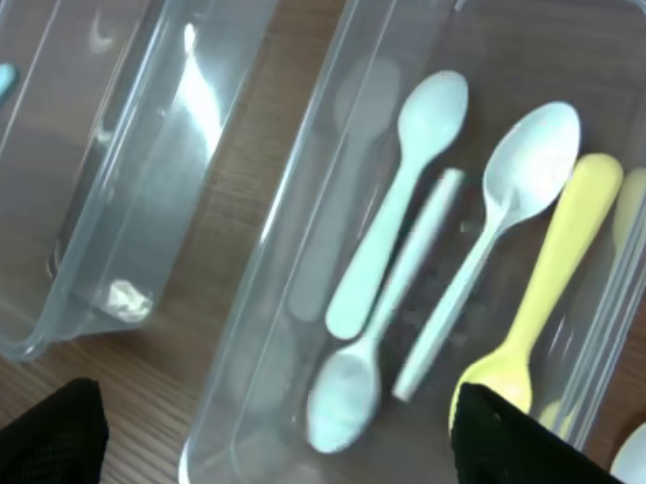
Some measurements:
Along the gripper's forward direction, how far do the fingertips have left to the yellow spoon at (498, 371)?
about 5.2 inches
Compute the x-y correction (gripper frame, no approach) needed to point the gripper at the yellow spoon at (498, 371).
right: 4.2 inches, down: 4.2 inches
